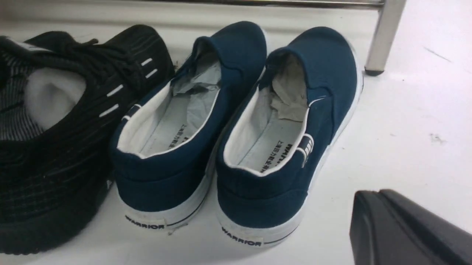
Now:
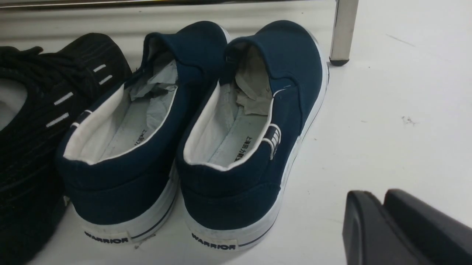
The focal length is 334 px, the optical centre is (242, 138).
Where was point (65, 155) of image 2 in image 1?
[118, 147]
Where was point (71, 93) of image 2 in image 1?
[122, 86]
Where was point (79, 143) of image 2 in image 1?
[129, 135]
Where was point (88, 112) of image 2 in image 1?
[138, 107]
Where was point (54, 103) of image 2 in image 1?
[107, 95]
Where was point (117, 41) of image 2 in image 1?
[160, 33]
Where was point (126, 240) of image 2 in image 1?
[162, 226]
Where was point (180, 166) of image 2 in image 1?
[220, 168]
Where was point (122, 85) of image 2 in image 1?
[169, 82]
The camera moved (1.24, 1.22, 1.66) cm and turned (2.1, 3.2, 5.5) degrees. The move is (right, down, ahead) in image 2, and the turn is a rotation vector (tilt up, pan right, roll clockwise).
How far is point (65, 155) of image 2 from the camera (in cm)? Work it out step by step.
Match in image 1: (118, 147)
Lens distortion: small
Corrected for the turn = (118, 147) rotated by (-2.1, -3.2, -5.5) degrees = (98, 173)
Parallax in x = 98 - 65 = 33 px
Pixels from centre = 98 - 242 = -144 px
Depth = (focal length * move right - pixels from centre * move ahead) / parallax = (334 * 1.24 - (-144) * 1.66) / 33 = (414.16 - (-239.04)) / 33 = 653.2 / 33 = 19.8 cm
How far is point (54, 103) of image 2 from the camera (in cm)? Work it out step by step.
Match in image 1: (107, 95)
Lens distortion: small
Corrected for the turn = (107, 95) rotated by (-2.1, -3.2, -5.5) degrees = (82, 121)
Parallax in x = 82 - 54 = 28 px
Pixels from centre = 82 - 242 = -160 px
Depth = (focal length * move right - pixels from centre * move ahead) / parallax = (334 * 1.24 - (-160) * 1.66) / 28 = (414.16 - (-265.6)) / 28 = 679.76 / 28 = 24.3 cm
